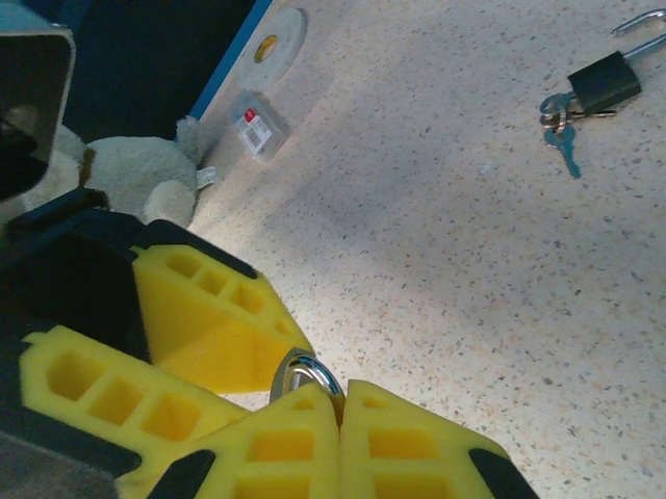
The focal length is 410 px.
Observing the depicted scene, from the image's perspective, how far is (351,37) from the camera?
42.3 centimetres

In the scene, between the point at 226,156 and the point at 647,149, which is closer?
the point at 647,149

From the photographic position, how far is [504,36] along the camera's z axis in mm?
297

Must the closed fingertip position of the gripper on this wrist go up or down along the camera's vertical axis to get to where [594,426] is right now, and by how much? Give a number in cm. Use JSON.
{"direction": "down", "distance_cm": 4.6}

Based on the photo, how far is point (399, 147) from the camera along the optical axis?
326 millimetres

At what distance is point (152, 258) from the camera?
12.4cm

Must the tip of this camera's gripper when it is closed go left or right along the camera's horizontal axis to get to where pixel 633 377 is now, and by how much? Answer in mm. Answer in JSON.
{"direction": "right", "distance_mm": 135}

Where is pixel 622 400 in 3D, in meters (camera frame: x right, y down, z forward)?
(0.131, 0.067, 0.184)

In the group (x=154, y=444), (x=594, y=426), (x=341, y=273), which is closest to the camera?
(x=154, y=444)

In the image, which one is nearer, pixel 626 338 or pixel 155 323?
pixel 155 323

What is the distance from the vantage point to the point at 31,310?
10.9 cm

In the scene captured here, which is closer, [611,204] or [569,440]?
[569,440]

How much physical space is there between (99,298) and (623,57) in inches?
11.24

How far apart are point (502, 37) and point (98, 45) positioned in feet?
1.732

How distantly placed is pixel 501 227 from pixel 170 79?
0.571 meters

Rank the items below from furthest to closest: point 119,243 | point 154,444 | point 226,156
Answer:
point 226,156
point 119,243
point 154,444

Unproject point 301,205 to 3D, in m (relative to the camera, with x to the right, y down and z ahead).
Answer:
(-0.031, -0.045, 0.378)

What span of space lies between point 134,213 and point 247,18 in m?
0.379

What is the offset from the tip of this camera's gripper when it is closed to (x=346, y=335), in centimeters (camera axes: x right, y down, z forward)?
(0.7, 2.4, 20.1)

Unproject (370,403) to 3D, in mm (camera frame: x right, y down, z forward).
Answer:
(7, 30, 81)

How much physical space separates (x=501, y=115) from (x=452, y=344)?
158 millimetres

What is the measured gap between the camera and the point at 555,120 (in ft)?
0.806

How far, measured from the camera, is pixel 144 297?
0.124m

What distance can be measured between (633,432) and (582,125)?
0.549ft

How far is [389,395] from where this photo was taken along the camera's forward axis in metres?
0.082

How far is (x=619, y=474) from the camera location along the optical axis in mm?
176

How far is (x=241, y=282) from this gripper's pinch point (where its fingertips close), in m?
0.057
